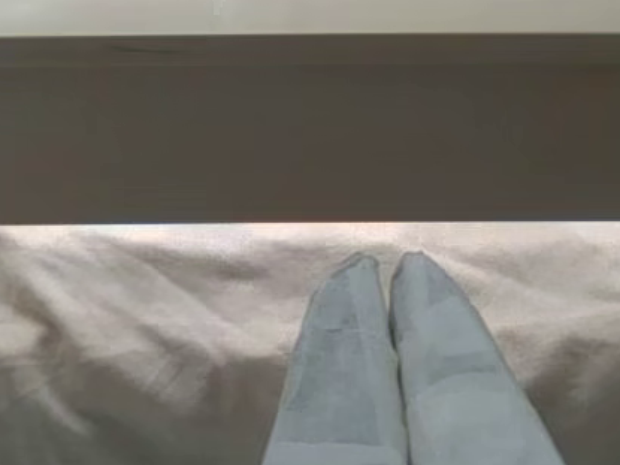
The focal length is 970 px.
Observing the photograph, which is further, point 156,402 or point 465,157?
point 156,402

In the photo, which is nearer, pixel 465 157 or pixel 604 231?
pixel 465 157

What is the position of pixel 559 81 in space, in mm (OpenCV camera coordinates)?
(111, -66, 442)

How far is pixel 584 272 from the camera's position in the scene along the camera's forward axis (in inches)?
29.62

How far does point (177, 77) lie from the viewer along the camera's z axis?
17.34 inches

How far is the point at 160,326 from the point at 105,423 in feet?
0.286

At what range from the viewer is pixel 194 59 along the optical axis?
43.4cm

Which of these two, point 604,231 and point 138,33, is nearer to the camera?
point 138,33

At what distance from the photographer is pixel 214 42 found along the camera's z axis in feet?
1.413

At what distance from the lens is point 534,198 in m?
0.483

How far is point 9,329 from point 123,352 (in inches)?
3.59

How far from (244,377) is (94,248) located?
6.28 inches

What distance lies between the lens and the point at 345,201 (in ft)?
1.593

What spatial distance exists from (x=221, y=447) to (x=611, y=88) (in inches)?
17.03

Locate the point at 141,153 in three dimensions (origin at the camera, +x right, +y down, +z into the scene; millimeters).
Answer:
(-80, -37, 468)

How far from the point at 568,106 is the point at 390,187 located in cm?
9.1

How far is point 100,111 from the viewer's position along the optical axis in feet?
1.482

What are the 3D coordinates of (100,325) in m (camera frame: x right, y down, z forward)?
(-0.162, 0.072, 0.751)

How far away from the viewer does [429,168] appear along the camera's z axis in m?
0.472

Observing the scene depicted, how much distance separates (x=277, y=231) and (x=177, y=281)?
89 mm

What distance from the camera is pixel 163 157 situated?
1.538 feet
